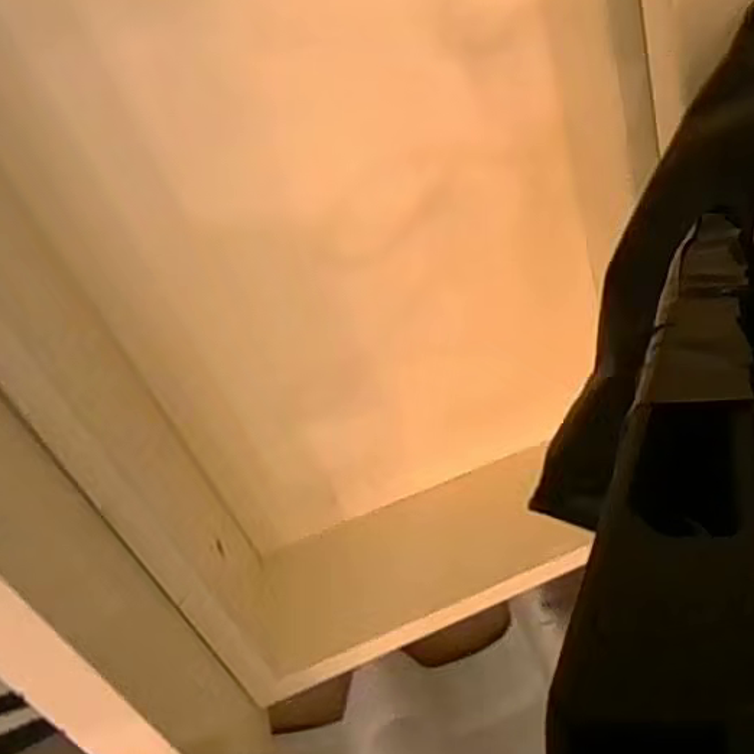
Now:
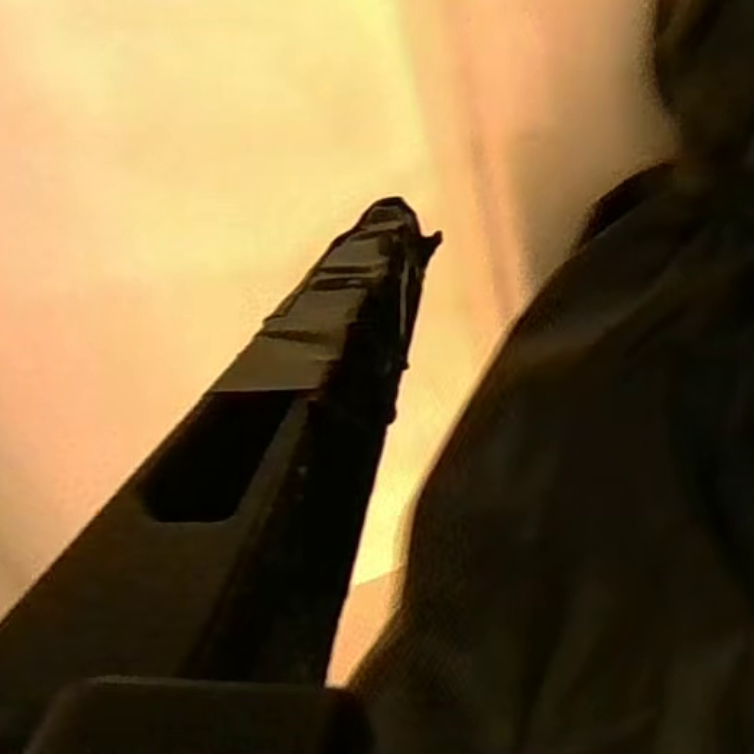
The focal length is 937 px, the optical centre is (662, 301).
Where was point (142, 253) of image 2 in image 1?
[298, 130]
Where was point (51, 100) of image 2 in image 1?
out of view
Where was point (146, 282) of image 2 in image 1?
[301, 159]
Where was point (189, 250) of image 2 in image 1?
[339, 127]
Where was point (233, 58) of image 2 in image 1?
out of view
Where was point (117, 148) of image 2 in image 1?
[278, 27]
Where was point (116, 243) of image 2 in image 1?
[275, 120]
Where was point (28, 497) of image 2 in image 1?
[196, 370]
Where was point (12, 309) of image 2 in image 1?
[185, 186]
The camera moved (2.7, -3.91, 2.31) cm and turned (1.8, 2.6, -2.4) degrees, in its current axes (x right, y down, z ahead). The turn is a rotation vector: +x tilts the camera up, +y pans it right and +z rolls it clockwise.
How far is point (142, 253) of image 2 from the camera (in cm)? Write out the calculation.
Match in image 1: (298, 130)
Lens distortion: small
With the camera's turn undone = (298, 130) rotated by (-1.8, -2.6, 2.4) degrees = (257, 141)
Disparity in x = 257 - 142 = 115 px
Pixels from centre = 257 - 662 = -405 px
Depth = (focal length * move right - pixels from centre * move ahead) / disparity = (937 * 2.7 - (-405) * 2.31) / 115 = (2529.9 - (-935.55)) / 115 = 3465.45 / 115 = 30.1 cm
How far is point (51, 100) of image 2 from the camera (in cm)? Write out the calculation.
Match in image 1: out of view, so can't triangulate
Estimated depth: about 25.8 cm
